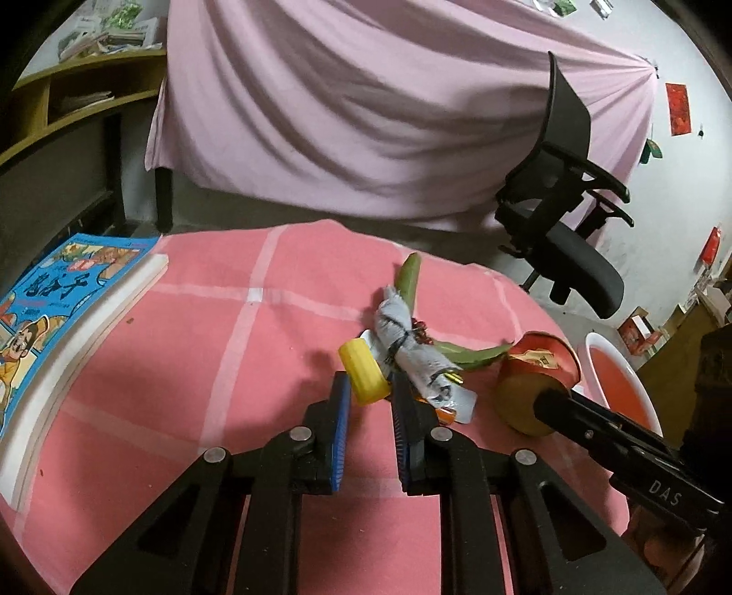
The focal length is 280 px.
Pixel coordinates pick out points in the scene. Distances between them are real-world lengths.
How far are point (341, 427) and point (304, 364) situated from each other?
0.058m

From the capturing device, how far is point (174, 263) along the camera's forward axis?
164 millimetres

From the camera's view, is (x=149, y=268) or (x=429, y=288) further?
(x=429, y=288)

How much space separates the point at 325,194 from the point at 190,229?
0.574 meters

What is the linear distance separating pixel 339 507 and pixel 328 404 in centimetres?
4.4

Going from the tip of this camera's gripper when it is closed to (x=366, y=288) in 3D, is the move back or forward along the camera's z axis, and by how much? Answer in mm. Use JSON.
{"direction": "forward", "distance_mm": 57}

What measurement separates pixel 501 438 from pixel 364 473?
87 millimetres

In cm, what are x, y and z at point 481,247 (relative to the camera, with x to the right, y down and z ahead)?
(48.0, -25.7, 109.5)

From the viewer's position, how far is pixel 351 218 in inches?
38.16

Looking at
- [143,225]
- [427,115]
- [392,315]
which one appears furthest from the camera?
[143,225]

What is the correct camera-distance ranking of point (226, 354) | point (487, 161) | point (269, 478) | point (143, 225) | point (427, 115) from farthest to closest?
point (143, 225), point (487, 161), point (427, 115), point (226, 354), point (269, 478)

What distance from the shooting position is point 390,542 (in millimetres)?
81

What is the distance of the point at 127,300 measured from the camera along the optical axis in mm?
123

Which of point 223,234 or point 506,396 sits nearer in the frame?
point 506,396

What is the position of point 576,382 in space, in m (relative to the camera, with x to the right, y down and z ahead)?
(0.130, 0.046, 0.134)

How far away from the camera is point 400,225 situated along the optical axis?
3.332 ft

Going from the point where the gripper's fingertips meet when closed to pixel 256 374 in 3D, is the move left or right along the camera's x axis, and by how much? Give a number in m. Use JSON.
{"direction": "left", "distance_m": 0.051}

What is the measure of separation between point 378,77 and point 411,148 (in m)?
0.251

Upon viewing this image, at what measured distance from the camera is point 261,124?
0.637 metres

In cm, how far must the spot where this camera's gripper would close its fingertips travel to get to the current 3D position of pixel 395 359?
2.4

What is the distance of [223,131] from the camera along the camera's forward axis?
61.3cm

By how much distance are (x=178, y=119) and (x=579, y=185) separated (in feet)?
3.383

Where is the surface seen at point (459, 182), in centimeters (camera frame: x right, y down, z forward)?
(30.6, -41.9, 83.6)

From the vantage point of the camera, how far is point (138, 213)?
2.739 feet

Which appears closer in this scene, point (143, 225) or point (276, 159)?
point (276, 159)

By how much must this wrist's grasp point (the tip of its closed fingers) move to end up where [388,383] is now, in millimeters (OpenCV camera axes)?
(10, -2, -10)

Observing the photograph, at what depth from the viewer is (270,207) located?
90.2 cm
